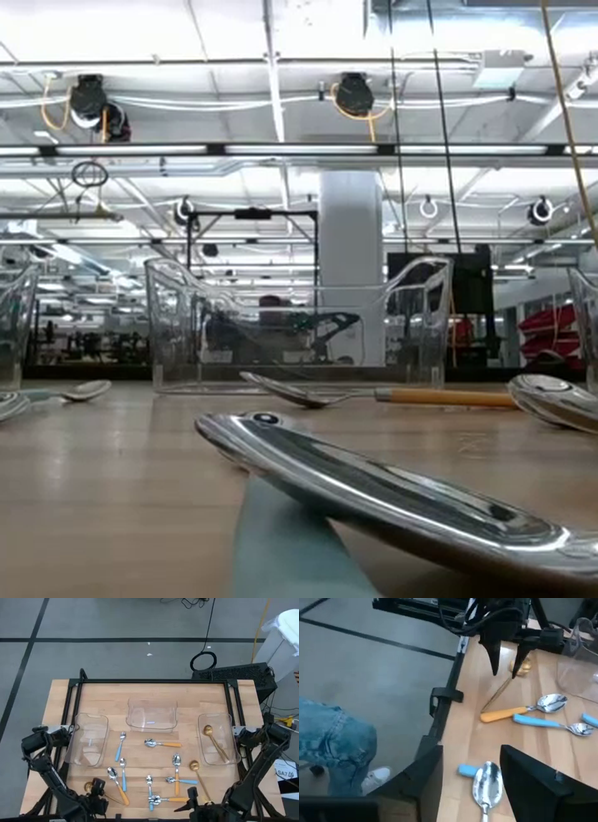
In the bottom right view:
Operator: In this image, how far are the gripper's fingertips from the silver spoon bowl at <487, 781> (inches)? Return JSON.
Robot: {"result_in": 7.7}
